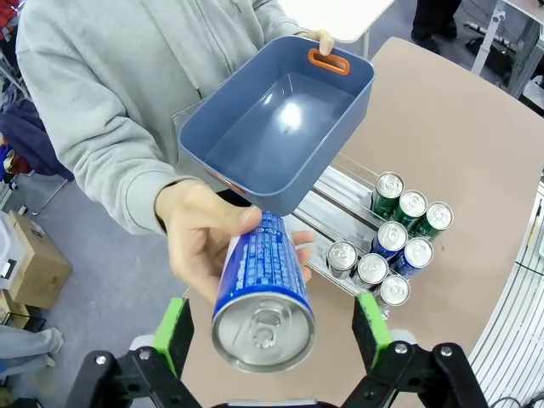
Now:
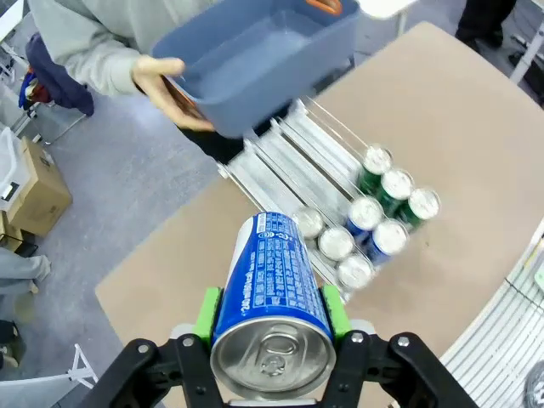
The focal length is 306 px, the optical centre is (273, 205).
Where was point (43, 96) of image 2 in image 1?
[23, 167]
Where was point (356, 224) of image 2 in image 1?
[387, 248]
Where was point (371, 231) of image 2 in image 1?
[401, 251]
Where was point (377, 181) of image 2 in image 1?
[395, 205]
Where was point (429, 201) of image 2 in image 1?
[443, 213]
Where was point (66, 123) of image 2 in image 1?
[49, 191]
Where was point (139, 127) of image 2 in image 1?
hidden
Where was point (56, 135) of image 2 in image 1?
[41, 204]
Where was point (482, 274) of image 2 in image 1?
[495, 262]
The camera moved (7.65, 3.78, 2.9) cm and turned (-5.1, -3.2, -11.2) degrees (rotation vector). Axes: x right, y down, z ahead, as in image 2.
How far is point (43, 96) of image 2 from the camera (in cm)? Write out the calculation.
Match in image 1: (23, 167)
Lens distortion: too large to triangulate
Estimated depth ≈ 171.2 cm
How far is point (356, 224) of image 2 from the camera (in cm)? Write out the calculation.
Match in image 1: (387, 248)
Lens distortion: too large to triangulate
Estimated depth ≈ 44.3 cm
